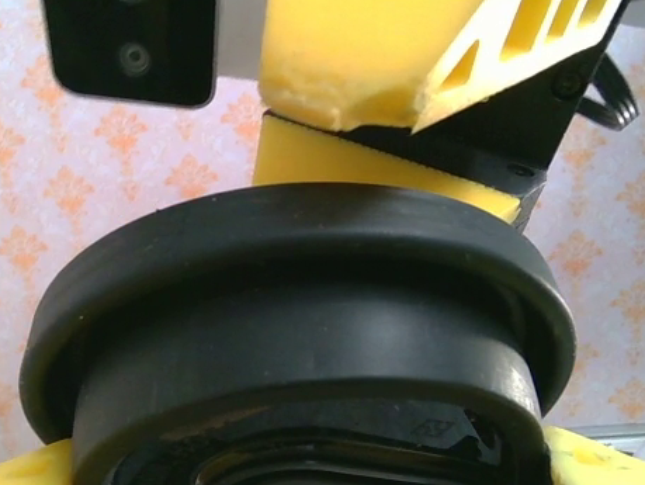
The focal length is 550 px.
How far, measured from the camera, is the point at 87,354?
71 mm

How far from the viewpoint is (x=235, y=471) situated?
0.248 feet

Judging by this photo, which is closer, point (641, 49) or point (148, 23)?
point (148, 23)

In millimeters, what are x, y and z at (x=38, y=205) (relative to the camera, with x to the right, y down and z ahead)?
(-326, -42, 625)

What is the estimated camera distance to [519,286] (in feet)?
0.23

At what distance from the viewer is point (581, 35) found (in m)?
0.09

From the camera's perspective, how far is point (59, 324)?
0.211 feet

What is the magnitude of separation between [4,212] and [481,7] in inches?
27.01

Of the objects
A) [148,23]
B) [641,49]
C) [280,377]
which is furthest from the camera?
[641,49]

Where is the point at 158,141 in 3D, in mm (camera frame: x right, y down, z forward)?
(-182, -112, 611)

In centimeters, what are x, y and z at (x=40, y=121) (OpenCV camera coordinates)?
(-31.3, -13.4, 60.5)

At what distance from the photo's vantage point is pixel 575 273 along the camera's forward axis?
63.3 centimetres

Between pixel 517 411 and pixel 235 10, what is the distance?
122mm

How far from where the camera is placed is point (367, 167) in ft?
0.38

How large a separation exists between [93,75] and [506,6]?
0.386ft

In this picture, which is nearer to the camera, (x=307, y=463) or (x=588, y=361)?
(x=307, y=463)

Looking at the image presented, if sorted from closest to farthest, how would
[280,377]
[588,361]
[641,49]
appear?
[280,377] < [641,49] < [588,361]

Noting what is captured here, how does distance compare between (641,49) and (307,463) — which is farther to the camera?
(641,49)

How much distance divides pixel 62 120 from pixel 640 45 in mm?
619

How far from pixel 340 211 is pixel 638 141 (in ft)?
2.12

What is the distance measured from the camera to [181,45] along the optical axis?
14.3 centimetres

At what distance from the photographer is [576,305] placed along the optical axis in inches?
25.28

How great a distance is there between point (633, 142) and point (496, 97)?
0.56 meters
